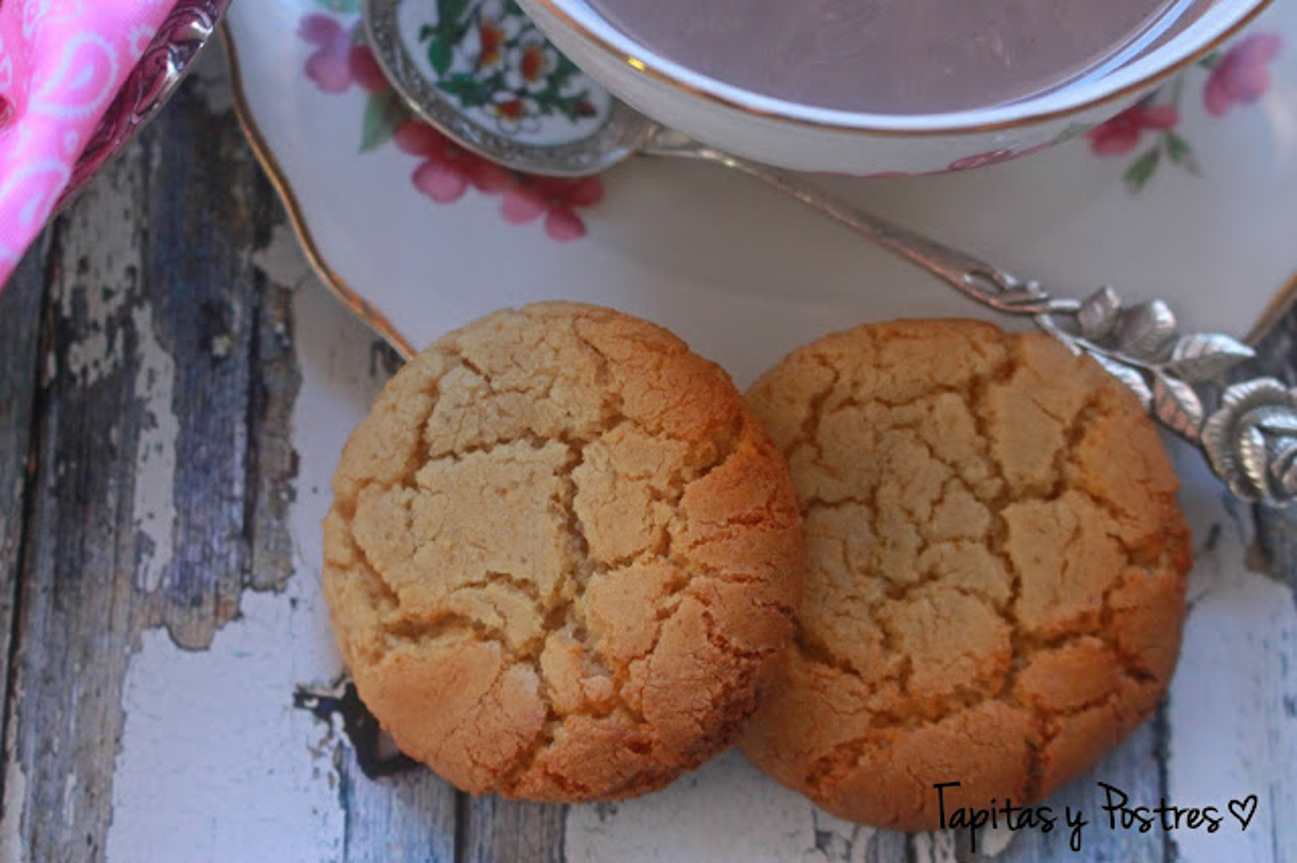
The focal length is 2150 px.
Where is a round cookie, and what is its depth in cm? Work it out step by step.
Pixel: (965, 568)
Edges: (933, 827), (985, 325)
Size in the image = sqrt((985 - 933)^2 + (827 - 325)^2) = 505 px
Real size ≈ 6.8 cm
Distance = focal length * real size / size in the image = 2150 * 6.8 / 505 = 29.0 cm
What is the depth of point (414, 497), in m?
0.292
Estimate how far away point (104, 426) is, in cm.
31.6
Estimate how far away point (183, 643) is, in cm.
30.4
